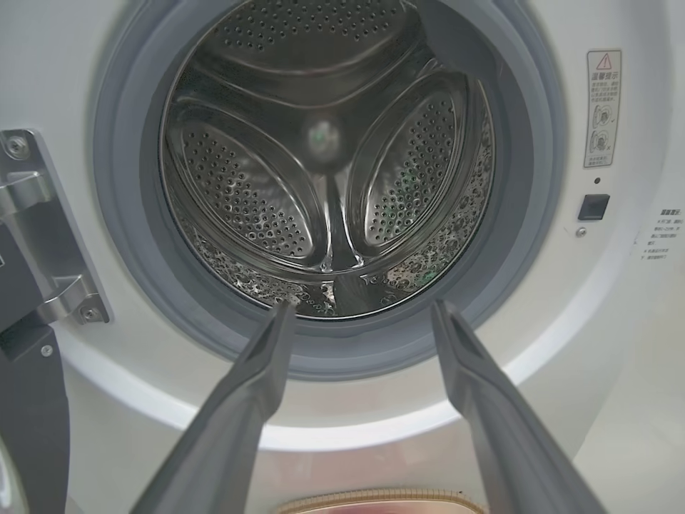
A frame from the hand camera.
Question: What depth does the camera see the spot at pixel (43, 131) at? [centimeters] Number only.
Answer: 18.7

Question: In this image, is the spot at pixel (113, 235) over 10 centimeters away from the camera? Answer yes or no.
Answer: Yes.

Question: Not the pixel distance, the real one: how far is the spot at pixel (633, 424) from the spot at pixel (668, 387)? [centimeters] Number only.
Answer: 14.9

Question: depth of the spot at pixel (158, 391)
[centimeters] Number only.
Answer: 28.4

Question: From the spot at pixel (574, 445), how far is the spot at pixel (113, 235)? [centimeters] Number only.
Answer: 48.4

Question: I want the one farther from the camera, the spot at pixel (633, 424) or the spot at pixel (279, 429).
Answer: spot at pixel (633, 424)

